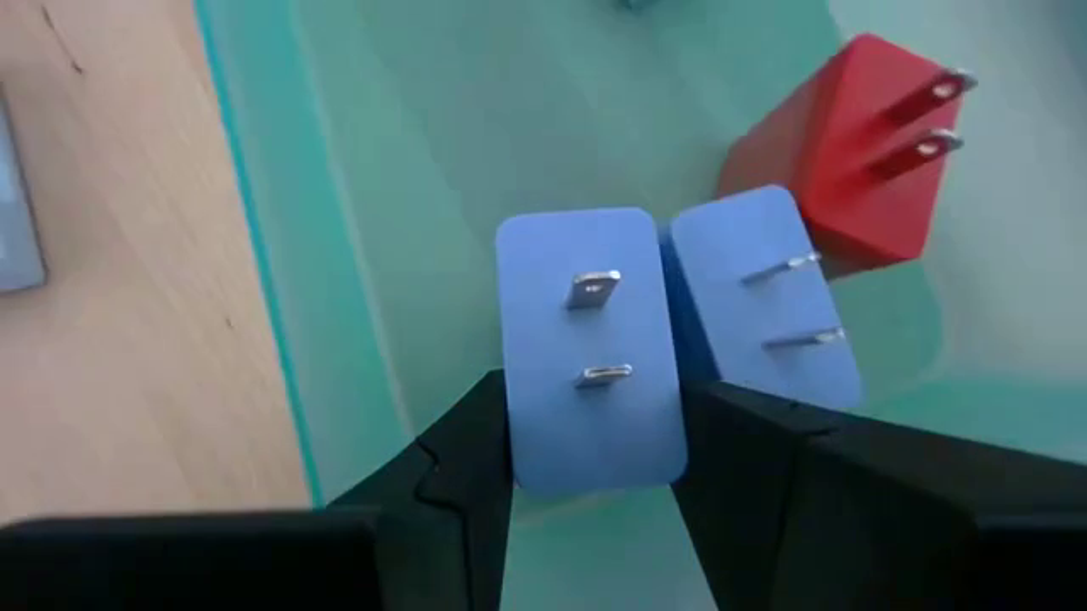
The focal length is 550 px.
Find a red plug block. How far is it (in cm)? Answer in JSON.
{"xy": [851, 145], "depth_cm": 11.2}
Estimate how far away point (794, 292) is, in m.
0.101
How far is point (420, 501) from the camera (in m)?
0.057
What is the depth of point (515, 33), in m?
0.168
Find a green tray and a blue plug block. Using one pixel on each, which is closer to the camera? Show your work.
Green tray: pixel (432, 117), depth ~ 16.0 cm
Blue plug block: pixel (598, 438), depth ~ 8.6 cm
Depths: 8.6 < 16.0
Closer: blue plug block
